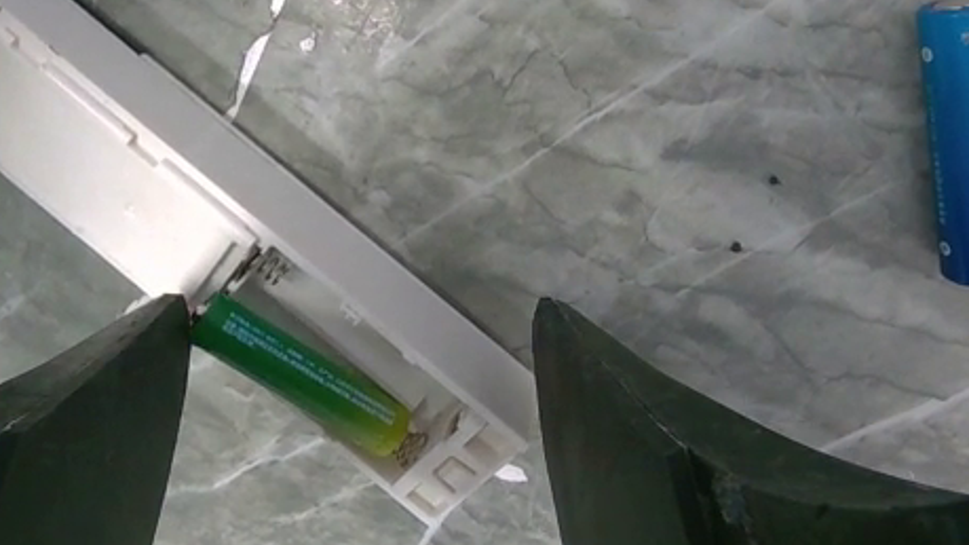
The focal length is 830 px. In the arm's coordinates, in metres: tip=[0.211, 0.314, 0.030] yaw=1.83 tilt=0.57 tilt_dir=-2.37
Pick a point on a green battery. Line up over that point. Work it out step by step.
Green battery: at (338, 396)
Going straight down, the gripper lands at: (359, 315)
Gap right in the image ≈ -0.002 m
Gap up in the image ≈ -0.014 m
Image right, in the arm's axes = (cos(yaw), sin(yaw)) = (cos(1.83), sin(1.83)) = (-0.256, 0.967)
Image up, in the arm's axes = (-sin(yaw), cos(yaw)) = (-0.967, -0.256)
Move = gap right × image right + gap up × image up = -0.002 × (-0.256, 0.967) + (-0.014) × (-0.967, -0.256) = (0.014, 0.002) m
Target = tip + move = (0.211, 0.314) + (0.014, 0.002) = (0.225, 0.316) m
Length of the move = √(0.014² + 0.002²) = 0.014 m
Lined up before moving (within 0.02 m)? 0.014 < 0.02, so yes
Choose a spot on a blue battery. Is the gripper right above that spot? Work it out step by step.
Blue battery: at (961, 32)
Going straight down, the gripper lands at: (359, 315)
Gap right in the image ≈ 0.086 m
Gap up in the image ≈ 0.053 m
Image right, in the arm's axes = (cos(yaw), sin(yaw)) = (cos(1.83), sin(1.83)) = (-0.256, 0.967)
Image up, in the arm's axes = (-sin(yaw), cos(yaw)) = (-0.967, -0.256)
Move = gap right × image right + gap up × image up = 0.086 × (-0.256, 0.967) + 0.053 × (-0.967, -0.256) = (-0.073, 0.070) m
Target = tip + move = (0.211, 0.314) + (-0.073, 0.070) = (0.138, 0.384) m
Length of the move = √((-0.073)² + 0.070²) = 0.101 m
Lined up (within 0.02 m)? 0.101 ≥ 0.02, so no
